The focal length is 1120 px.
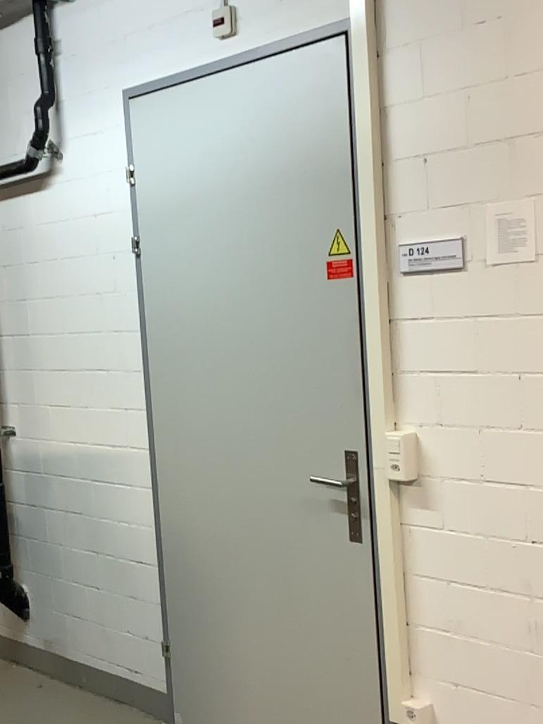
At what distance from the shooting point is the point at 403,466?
324 centimetres

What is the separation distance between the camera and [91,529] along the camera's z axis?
14.6 ft

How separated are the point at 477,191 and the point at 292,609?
1.47 metres

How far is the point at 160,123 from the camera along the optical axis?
3.89 m

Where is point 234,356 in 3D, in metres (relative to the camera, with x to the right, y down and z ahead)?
(-0.12, -0.02, 3.72)

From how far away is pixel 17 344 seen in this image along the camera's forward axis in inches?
184

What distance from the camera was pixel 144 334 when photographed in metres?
4.07

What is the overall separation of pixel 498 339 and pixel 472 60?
0.72 metres

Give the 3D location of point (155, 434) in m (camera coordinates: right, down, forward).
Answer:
(-0.43, 0.27, 4.09)

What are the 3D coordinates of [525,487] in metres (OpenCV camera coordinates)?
(0.66, 0.33, 2.96)

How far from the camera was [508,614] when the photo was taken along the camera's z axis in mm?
3034

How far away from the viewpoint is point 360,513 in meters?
3.32

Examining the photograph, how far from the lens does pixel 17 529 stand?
16.0ft

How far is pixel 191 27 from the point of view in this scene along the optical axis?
12.2ft
